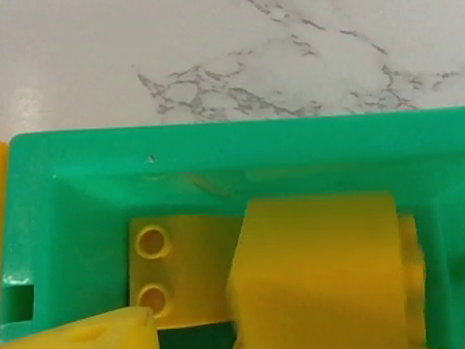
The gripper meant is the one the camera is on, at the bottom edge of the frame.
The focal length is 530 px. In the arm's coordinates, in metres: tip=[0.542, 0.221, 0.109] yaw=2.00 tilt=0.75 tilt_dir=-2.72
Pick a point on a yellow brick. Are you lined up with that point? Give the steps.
Yellow brick: pixel (323, 277)
Where the gripper would land, going straight down: (312, 331)
Offset right in the image ≈ 0.002 m
Offset up in the image ≈ 0.012 m
Image right, in the arm's axes = (cos(yaw), sin(yaw)) = (cos(2.00), sin(2.00)) = (-0.416, 0.909)
Image up, in the arm's axes = (-sin(yaw), cos(yaw)) = (-0.909, -0.416)
Move = offset right × image right + offset up × image up = 0.002 × (-0.416, 0.909) + 0.012 × (-0.909, -0.416) = (-0.012, -0.003) m
Target = tip + move = (0.542, 0.221) + (-0.012, -0.003) = (0.530, 0.218) m
Distance to move = √((-0.012)² + (-0.003)²) = 0.012 m
Lined up (within 0.02 m)? 0.012 < 0.02, so yes
